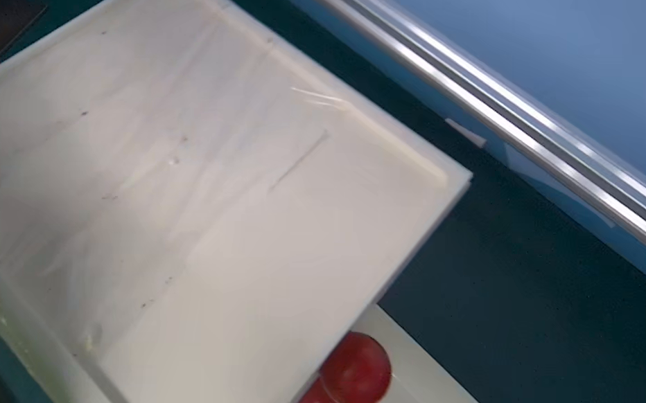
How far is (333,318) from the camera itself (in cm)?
18.5

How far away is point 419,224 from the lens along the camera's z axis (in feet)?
0.716

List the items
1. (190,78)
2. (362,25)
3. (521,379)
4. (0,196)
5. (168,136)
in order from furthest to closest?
(362,25)
(521,379)
(190,78)
(168,136)
(0,196)

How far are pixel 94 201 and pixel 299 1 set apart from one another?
1.569 ft

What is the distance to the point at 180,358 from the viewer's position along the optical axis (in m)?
0.166

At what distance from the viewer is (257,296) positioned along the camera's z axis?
184 millimetres

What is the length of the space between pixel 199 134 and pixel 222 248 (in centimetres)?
5.8

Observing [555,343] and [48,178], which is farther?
[555,343]

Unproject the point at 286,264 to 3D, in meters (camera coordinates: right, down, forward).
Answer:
(-0.016, 0.025, 0.194)

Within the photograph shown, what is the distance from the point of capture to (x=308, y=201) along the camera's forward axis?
0.213 m

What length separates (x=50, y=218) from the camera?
18.2 centimetres

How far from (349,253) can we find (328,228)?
14mm

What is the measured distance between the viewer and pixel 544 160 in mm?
480

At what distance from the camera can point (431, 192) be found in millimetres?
231

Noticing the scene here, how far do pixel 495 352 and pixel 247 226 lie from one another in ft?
1.038

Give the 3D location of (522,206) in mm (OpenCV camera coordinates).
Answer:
(200, 8, 524)

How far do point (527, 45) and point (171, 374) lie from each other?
0.447 meters

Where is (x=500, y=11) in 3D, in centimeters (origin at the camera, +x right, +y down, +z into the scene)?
(15.9, -16.2, 48.7)

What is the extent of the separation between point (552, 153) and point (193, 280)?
1.310ft

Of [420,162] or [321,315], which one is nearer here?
[321,315]

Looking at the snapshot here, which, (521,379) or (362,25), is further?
(362,25)

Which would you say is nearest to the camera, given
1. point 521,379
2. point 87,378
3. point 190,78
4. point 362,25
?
point 87,378

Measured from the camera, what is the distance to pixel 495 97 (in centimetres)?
48.7
